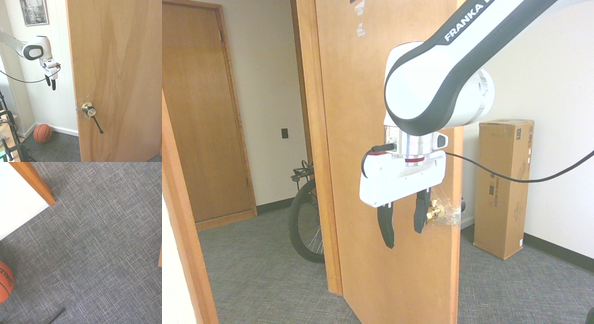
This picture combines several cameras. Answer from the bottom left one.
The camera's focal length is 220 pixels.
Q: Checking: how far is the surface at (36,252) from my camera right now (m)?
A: 1.093 m
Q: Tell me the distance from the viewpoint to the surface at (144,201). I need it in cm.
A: 106.5 cm
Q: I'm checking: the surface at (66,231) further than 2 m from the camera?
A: no
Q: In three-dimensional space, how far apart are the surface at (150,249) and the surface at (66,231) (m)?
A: 0.421 m
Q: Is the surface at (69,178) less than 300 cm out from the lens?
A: yes
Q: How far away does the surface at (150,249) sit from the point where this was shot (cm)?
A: 104.0 cm
